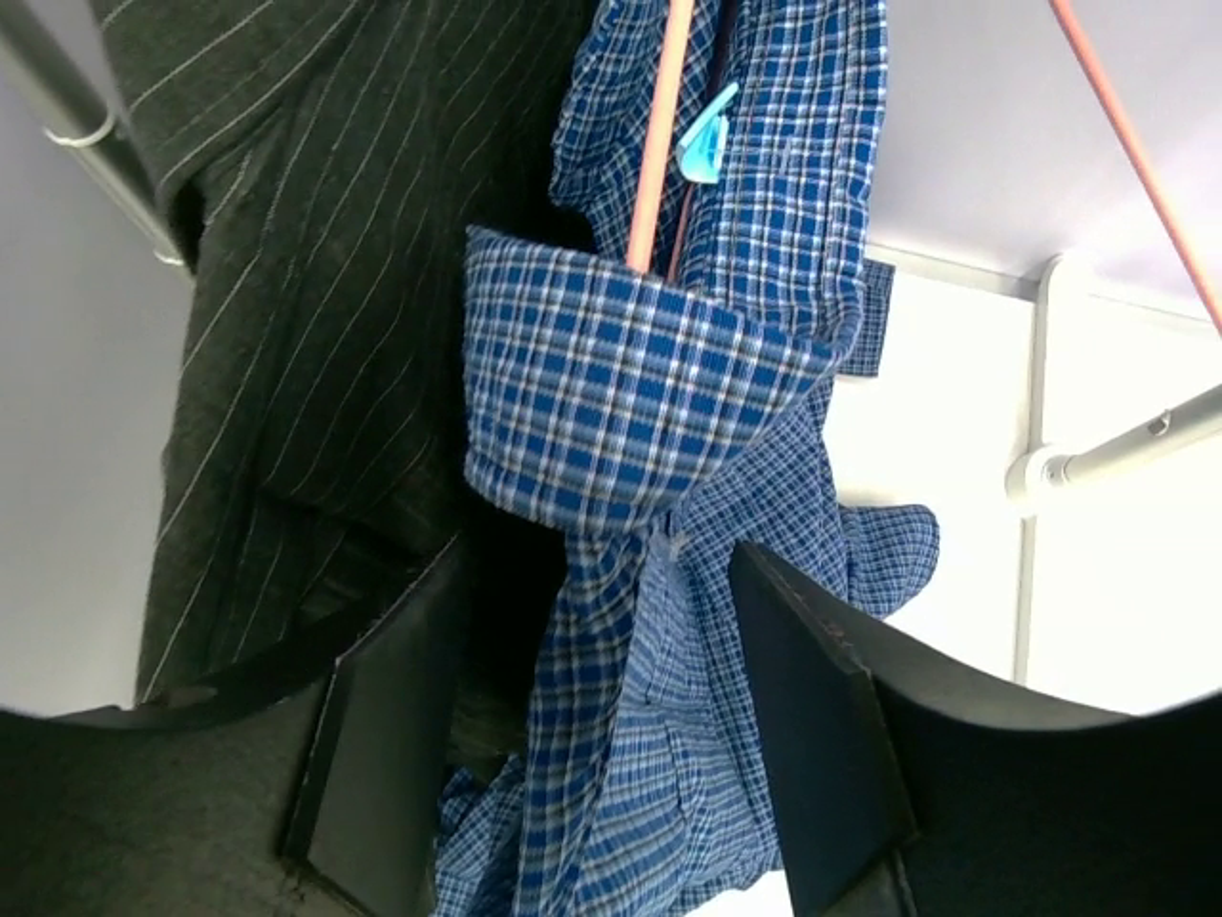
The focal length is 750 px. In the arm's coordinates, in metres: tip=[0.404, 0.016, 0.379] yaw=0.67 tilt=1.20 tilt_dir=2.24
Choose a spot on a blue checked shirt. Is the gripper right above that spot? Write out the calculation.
Blue checked shirt: pixel (646, 411)
Going straight down, the gripper lands at: (604, 561)
Error right in the picture ≈ 0.007 m
Error up in the picture ≈ 0.020 m
Picture right, in the arm's axes = (cos(yaw), sin(yaw)) = (cos(0.67), sin(0.67)) = (0.784, 0.621)
Picture up, in the arm's axes = (-sin(yaw), cos(yaw)) = (-0.621, 0.784)
Move = error right * picture right + error up * picture up = 0.007 * (0.784, 0.621) + 0.020 * (-0.621, 0.784) = (-0.007, 0.020) m
Goal = tip + move = (0.404, 0.016) + (-0.007, 0.020) = (0.397, 0.036) m
Length of the move = sqrt((-0.007)^2 + 0.020^2) = 0.021 m
Lined up (within 0.02 m)? 0.021 >= 0.02, so no
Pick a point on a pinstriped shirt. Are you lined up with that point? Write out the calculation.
Pinstriped shirt: pixel (325, 142)
Going straight down, the gripper lands at: (604, 561)
Error right in the picture ≈ -0.062 m
Error up in the picture ≈ 0.089 m
Picture right, in the arm's axes = (cos(yaw), sin(yaw)) = (cos(0.67), sin(0.67)) = (0.784, 0.621)
Picture up, in the arm's axes = (-sin(yaw), cos(yaw)) = (-0.621, 0.784)
Move = error right * picture right + error up * picture up = -0.062 * (0.784, 0.621) + 0.089 * (-0.621, 0.784) = (-0.104, 0.031) m
Goal = tip + move = (0.404, 0.016) + (-0.104, 0.031) = (0.300, 0.047) m
Length of the move = sqrt((-0.104)^2 + 0.031^2) = 0.109 m
Lined up (within 0.02 m)? 0.109 >= 0.02, so no
